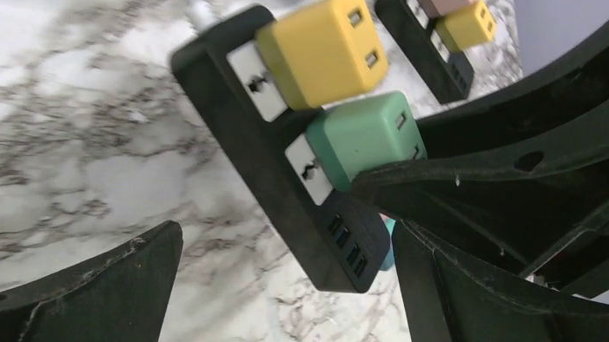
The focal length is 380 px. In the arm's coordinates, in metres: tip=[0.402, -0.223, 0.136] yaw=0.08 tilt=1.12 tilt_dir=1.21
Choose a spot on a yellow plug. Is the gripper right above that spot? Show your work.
Yellow plug: at (322, 51)
Going straight down, the gripper lands at: (170, 223)
Offset right in the picture ≈ 0.009 m
Offset up in the picture ≈ 0.072 m
Picture right, in the arm's axes = (cos(yaw), sin(yaw)) = (cos(0.08), sin(0.08)) = (0.997, 0.080)
Picture up, in the arm's axes = (-sin(yaw), cos(yaw)) = (-0.080, 0.997)
Move = offset right × picture right + offset up × picture up = 0.009 × (0.997, 0.080) + 0.072 × (-0.080, 0.997) = (0.003, 0.073) m
Target = tip + move = (0.402, -0.223) + (0.003, 0.073) = (0.405, -0.150) m
Length of the move = √(0.003² + 0.073²) = 0.073 m
Lined up (within 0.02 m)? 0.073 ≥ 0.02, so no
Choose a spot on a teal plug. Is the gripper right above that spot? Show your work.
Teal plug: at (363, 135)
Going straight down, the gripper lands at: (170, 223)
Offset right in the picture ≈ 0.033 m
Offset up in the picture ≈ 0.040 m
Picture right, in the arm's axes = (cos(yaw), sin(yaw)) = (cos(0.08), sin(0.08)) = (0.997, 0.080)
Picture up, in the arm's axes = (-sin(yaw), cos(yaw)) = (-0.080, 0.997)
Move = offset right × picture right + offset up × picture up = 0.033 × (0.997, 0.080) + 0.040 × (-0.080, 0.997) = (0.030, 0.043) m
Target = tip + move = (0.402, -0.223) + (0.030, 0.043) = (0.432, -0.180) m
Length of the move = √(0.030² + 0.043²) = 0.052 m
Lined up (within 0.02 m)? 0.052 ≥ 0.02, so no
